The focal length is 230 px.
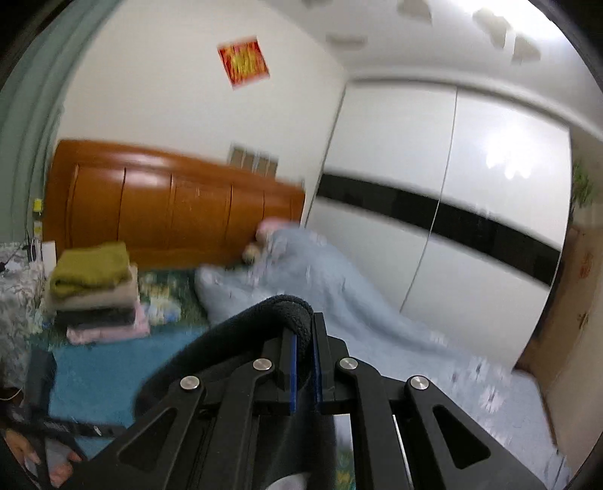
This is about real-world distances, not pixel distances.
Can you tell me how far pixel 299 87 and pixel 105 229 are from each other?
5.530 feet

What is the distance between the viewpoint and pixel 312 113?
1698 mm

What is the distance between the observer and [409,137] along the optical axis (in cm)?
148.8

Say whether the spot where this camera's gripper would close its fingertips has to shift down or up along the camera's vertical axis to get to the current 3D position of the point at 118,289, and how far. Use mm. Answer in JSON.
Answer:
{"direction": "down", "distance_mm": 57}

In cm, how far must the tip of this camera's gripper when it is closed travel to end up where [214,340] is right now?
5.1

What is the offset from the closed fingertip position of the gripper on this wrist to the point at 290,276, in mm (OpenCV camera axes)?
(-51, 56, 1007)

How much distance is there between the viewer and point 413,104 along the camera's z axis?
4.674 ft

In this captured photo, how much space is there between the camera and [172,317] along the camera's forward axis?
2.603 ft

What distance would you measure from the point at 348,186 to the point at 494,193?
3.866 feet

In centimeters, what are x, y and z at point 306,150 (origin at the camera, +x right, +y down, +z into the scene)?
(5.0, -89.9, 181.7)

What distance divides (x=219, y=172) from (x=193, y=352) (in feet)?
4.396

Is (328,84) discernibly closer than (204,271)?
No

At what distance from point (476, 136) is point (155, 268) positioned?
2275 mm

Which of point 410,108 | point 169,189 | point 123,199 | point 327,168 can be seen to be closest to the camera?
point 123,199

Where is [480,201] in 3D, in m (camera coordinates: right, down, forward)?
(1.223, -0.383, 1.203)

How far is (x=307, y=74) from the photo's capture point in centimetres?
149.4

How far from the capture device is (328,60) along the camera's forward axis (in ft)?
5.079

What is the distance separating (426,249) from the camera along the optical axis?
4.820 feet

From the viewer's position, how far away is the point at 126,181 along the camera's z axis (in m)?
0.850

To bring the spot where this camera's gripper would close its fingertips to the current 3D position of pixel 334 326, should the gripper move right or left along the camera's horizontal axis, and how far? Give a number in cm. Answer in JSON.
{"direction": "right", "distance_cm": 14.9}

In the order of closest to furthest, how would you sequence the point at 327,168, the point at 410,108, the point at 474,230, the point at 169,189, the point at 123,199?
1. the point at 123,199
2. the point at 169,189
3. the point at 474,230
4. the point at 410,108
5. the point at 327,168

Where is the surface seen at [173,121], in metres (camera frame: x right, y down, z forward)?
(-0.744, -0.791, 1.039)

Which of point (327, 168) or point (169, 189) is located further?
point (327, 168)

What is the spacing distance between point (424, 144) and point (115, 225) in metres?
2.040

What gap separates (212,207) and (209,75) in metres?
0.884

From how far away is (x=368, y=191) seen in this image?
1.741m
